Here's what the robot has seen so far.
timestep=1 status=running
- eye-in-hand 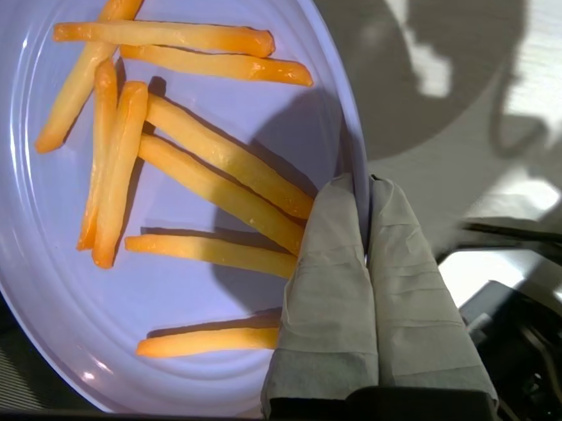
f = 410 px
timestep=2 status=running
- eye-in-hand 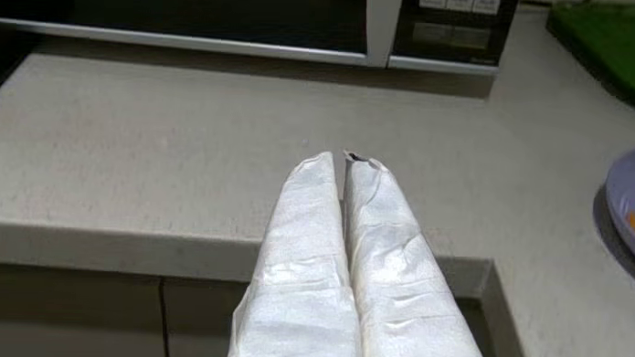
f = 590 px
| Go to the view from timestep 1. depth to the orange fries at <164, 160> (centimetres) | 15.3 |
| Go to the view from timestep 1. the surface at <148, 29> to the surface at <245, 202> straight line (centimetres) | 7.0 |
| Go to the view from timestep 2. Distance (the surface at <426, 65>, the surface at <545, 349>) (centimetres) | 27.6 |
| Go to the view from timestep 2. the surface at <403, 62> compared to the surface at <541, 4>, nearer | surface at <403, 62> |
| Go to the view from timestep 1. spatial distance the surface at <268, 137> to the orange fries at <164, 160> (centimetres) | 4.1 |
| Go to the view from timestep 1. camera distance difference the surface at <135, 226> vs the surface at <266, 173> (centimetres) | 3.7 |
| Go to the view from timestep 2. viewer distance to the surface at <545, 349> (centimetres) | 33.1 |
